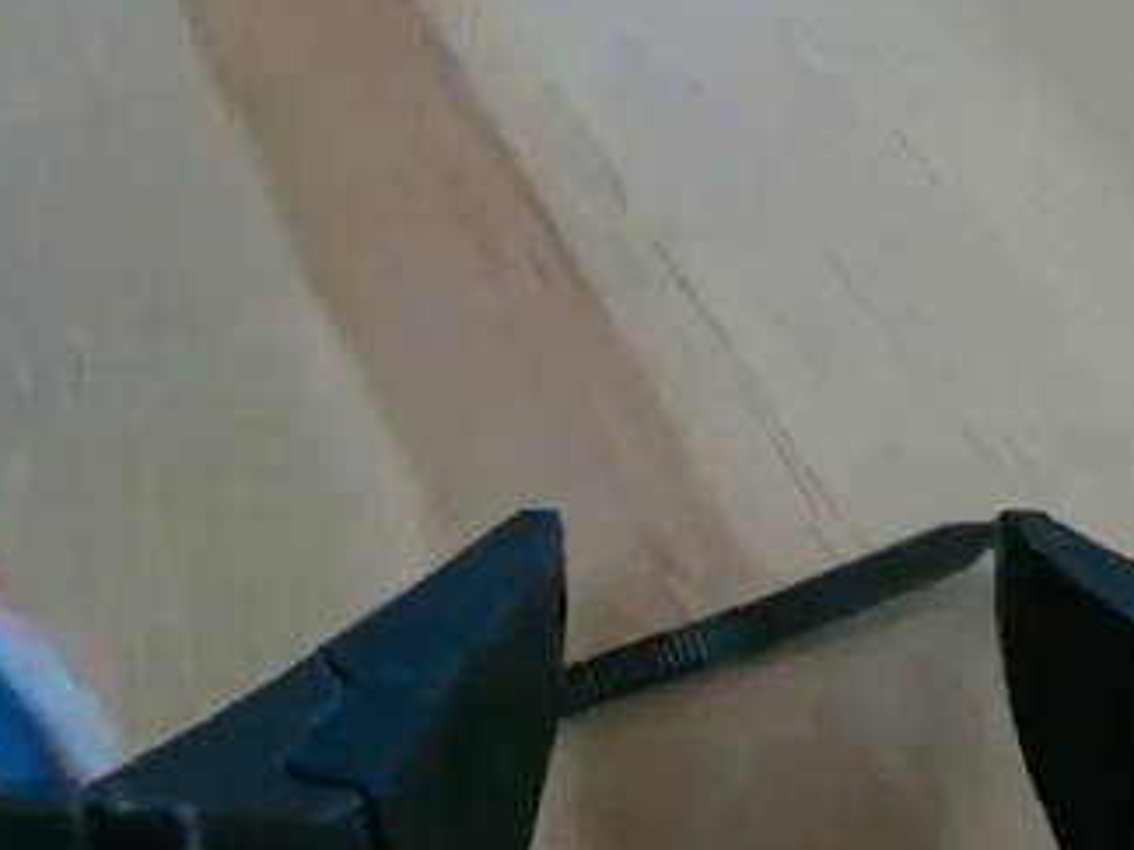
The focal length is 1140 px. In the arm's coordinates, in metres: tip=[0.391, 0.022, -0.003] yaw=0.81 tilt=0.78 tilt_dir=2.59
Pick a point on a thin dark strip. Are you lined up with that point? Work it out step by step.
Thin dark strip: at (771, 613)
Where the gripper would land if lowered vertically: (804, 583)
Gap right in the picture ≈ -0.003 m
Gap up in the picture ≈ -0.003 m
Picture right, in the arm's axes = (cos(yaw), sin(yaw)) = (cos(0.81), sin(0.81)) = (0.689, 0.724)
Picture up, in the arm's axes = (-sin(yaw), cos(yaw)) = (-0.724, 0.689)
Move = gap right · picture right + gap up · picture up = -0.003 · (0.689, 0.724) + (-0.003) · (-0.724, 0.689) = (0.000, -0.004) m
Target = tip + move = (0.391, 0.022) + (0.000, -0.004) = (0.391, 0.018) m
Length of the move = √(0.000² + (-0.004)²) = 0.004 m
Lined up (within 0.02 m)? 0.004 < 0.02, so yes
